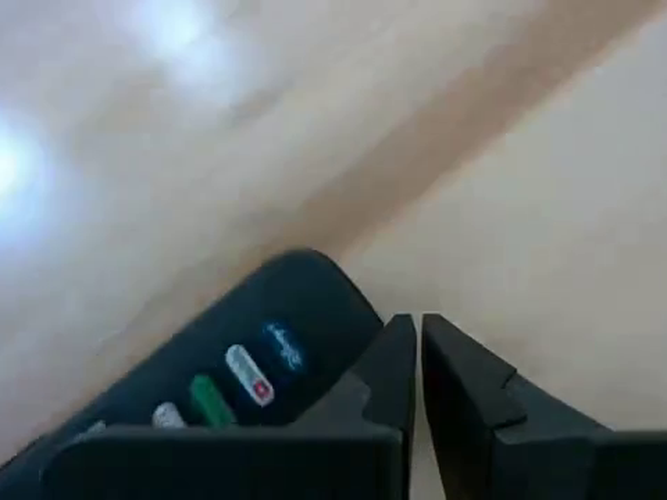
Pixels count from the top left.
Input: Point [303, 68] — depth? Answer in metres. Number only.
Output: 0.144
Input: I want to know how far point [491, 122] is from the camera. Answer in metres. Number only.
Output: 0.130
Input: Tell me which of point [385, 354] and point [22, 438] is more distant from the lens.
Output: point [22, 438]
